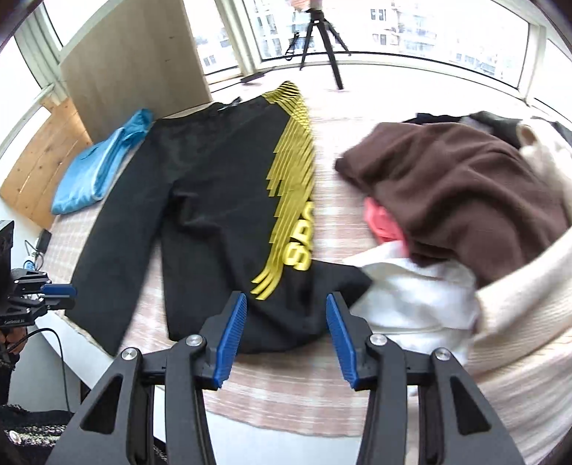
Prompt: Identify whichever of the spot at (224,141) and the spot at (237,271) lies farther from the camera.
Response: spot at (224,141)

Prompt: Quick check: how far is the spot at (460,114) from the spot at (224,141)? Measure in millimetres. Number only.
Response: 448

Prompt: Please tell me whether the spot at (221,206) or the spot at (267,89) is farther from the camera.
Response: spot at (267,89)

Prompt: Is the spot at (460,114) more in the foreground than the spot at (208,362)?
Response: no

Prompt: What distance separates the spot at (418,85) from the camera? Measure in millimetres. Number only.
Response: 366

